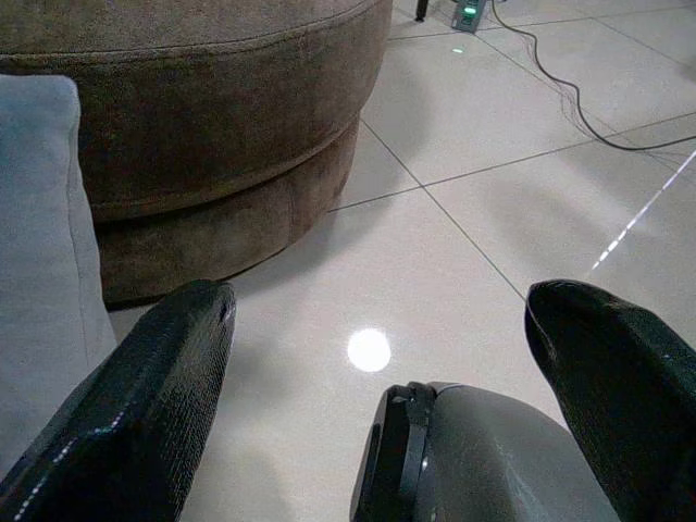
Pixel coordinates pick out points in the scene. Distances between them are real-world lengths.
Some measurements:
Give an estimate of the distance between pixel (601, 275) and pixel (56, 239). A rough figure will do. Answer in a sentence.
Answer: From pixel (601, 275) to pixel (56, 239) it is 763 mm.
How far from the camera would you say pixel (56, 239) is? A rough figure will do. Answer in a sentence.
Answer: Along the camera's viewing axis, pixel (56, 239) is 241 mm out.
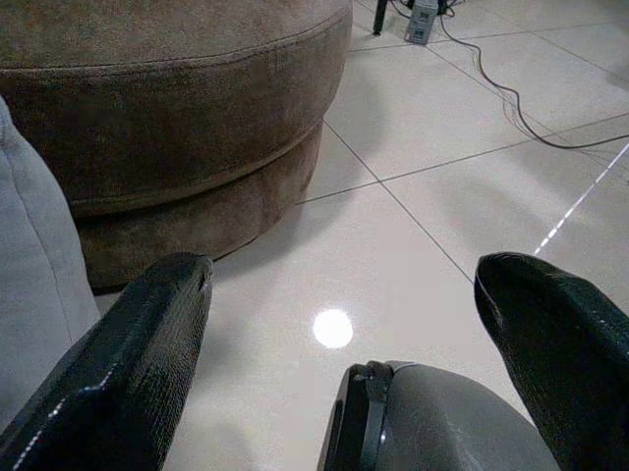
Give an estimate of the distance between pixel (350, 209) and pixel (304, 121). A rough figure will do. Answer in a sentence.
Answer: From pixel (350, 209) to pixel (304, 121) it is 284 mm.
How far from the camera would you say pixel (234, 244) is? A rough figure will do. Answer in a sentence.
Answer: Along the camera's viewing axis, pixel (234, 244) is 594 mm out.
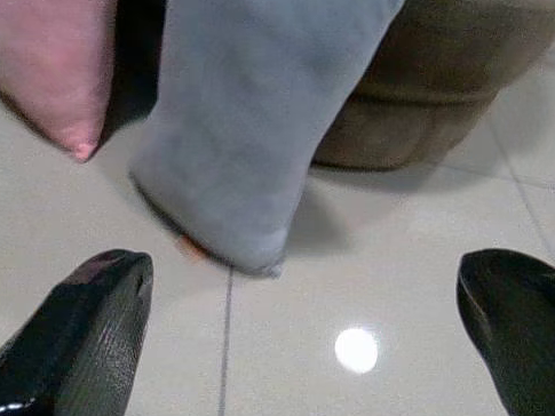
Give an estimate of the distance between pixel (187, 260) and pixel (363, 330). A rough figure will do. Answer in a sentence.
Answer: From pixel (187, 260) to pixel (363, 330) it is 265 mm.
How far from the camera would you say pixel (346, 239) is? A rough figure will do. Answer in a sentence.
Answer: Along the camera's viewing axis, pixel (346, 239) is 765 mm out.
